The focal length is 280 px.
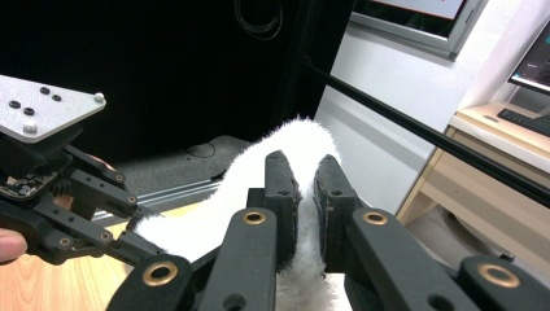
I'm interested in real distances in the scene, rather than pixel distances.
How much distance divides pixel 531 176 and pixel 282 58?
1220 mm

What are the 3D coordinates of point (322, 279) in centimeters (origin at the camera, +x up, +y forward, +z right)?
(-3.9, 8.9, 1.5)

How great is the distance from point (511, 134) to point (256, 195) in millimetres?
1298

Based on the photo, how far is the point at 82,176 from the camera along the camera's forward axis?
205 millimetres

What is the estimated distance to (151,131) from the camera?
4.970ft

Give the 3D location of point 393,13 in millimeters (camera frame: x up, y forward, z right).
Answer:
(634, 1252, 533)

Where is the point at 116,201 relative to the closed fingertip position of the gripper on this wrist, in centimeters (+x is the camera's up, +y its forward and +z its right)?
(-2.9, 10.2, -13.0)

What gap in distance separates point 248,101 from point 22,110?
1.609 meters

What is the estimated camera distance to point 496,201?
112.7cm

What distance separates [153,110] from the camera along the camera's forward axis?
4.745ft

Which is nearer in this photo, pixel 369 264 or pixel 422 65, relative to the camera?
pixel 369 264

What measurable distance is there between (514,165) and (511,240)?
0.317 meters

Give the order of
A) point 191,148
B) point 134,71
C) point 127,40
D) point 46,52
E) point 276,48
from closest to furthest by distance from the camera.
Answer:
point 46,52 < point 127,40 < point 134,71 < point 276,48 < point 191,148

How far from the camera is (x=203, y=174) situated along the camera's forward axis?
65.86 inches

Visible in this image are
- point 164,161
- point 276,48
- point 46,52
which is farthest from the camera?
point 164,161

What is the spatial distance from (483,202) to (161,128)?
157.4 centimetres

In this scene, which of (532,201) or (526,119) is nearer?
(532,201)

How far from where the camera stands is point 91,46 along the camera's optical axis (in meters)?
1.106

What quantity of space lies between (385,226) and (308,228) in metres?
0.031

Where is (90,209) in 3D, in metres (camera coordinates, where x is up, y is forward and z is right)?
(-0.042, 0.219, -0.144)

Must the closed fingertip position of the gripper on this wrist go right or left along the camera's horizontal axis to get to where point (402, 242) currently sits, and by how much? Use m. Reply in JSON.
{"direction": "right", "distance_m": 0.019}

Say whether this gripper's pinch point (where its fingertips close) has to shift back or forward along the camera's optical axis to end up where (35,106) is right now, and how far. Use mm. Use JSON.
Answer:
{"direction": "forward", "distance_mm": 39}

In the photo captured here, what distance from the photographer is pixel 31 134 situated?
0.142m

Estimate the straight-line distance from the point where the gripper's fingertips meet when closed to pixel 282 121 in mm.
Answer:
1452

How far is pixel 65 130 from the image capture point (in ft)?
0.563

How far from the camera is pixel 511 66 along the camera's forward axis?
4.092ft

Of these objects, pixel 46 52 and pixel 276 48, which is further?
pixel 276 48
